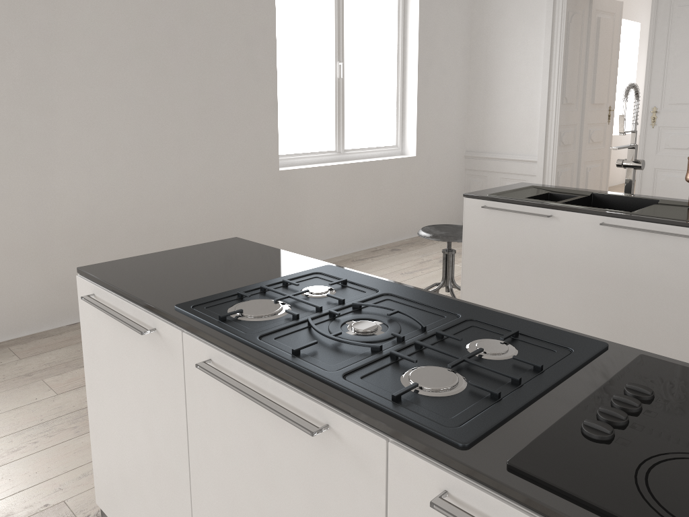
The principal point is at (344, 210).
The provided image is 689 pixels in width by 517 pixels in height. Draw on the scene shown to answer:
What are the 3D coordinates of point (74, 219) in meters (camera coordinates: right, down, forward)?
(-1.68, 0.05, 3.69)

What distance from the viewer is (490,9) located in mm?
6161

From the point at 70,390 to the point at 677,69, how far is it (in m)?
5.56

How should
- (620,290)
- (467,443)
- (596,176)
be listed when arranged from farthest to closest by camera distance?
(596,176), (620,290), (467,443)

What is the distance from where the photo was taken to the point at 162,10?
154 inches

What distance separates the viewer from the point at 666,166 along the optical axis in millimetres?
5684

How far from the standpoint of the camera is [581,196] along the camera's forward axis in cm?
315

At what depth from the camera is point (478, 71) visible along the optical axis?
636 centimetres

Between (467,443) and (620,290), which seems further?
(620,290)

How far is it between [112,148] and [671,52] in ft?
16.3

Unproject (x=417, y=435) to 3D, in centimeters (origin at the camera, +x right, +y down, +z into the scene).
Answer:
(11, 34, 89)

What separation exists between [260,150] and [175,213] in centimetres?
85

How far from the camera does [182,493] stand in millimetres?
1455

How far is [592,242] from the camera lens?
2724 millimetres

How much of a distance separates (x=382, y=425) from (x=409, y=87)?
5268mm

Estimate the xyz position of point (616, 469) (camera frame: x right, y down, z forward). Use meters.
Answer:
(0.37, 0.35, 0.80)

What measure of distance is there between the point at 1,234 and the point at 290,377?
2.99 metres

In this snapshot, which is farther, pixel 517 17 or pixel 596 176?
pixel 596 176

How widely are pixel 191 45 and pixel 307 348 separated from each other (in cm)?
336

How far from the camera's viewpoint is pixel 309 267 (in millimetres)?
1787

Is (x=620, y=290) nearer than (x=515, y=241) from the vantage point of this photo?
Yes

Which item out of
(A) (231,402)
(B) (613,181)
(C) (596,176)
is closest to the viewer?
(A) (231,402)

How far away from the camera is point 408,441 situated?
0.89 meters
